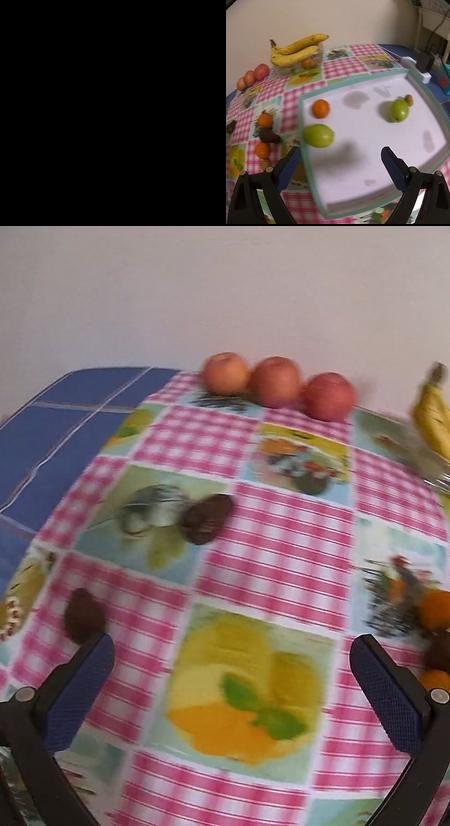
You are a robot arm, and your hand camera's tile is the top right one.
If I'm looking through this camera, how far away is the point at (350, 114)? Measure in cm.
20.9cm
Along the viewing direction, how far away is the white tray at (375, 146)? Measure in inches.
6.5in
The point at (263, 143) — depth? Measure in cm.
17.7cm
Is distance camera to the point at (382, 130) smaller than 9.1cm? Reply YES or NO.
NO
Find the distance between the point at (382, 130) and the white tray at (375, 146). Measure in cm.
3.4cm
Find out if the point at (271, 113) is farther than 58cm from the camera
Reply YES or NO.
NO
